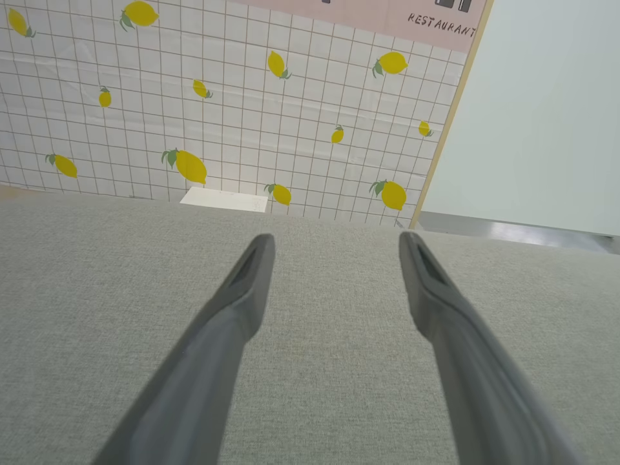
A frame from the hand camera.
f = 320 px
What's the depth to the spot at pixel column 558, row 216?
114.3cm.
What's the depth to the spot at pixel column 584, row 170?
104.9cm.
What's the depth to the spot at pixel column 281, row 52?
71.0cm.
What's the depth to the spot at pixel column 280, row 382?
21.5cm.
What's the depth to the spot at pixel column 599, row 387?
24.5cm.
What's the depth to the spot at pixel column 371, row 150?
83.2cm.
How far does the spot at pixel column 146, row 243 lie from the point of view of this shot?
32.6cm.
